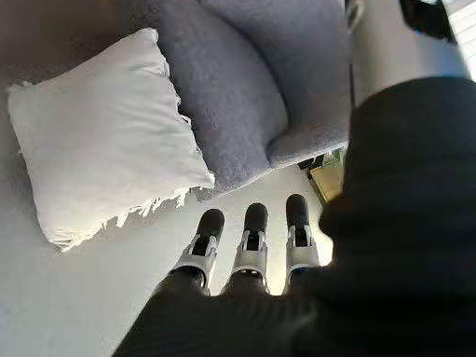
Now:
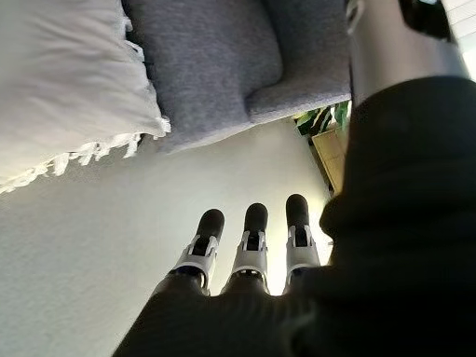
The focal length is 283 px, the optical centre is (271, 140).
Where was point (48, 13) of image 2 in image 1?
[126, 100]
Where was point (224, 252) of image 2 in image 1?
hidden
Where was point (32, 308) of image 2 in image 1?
out of view
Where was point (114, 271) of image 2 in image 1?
hidden
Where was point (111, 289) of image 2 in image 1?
out of view
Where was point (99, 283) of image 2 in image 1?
out of view
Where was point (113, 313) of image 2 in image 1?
out of view
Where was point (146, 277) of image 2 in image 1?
out of view
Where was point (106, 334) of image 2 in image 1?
out of view
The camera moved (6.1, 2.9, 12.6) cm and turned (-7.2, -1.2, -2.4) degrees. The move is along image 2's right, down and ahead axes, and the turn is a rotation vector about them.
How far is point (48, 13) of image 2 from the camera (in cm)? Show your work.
Match in image 1: (126, 100)
Lens distortion: small
Without the rotation = (126, 100) rotated by (7.2, 1.2, 2.4) degrees = (132, 57)
Parallax in x = 132 - 48 = 84 px
Pixels from centre = 132 - 271 = -139 px
Depth = (focal length * move right - pixels from centre * move ahead) / parallax = (283 * 6.1 - (-139) * 12.6) / 84 = (1726.3 - (-1751.4)) / 84 = 3477.7 / 84 = 41.4 cm
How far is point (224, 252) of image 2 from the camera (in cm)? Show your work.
Match in image 1: hidden, so can't triangulate
Depth by eye ≈ 95.1 cm
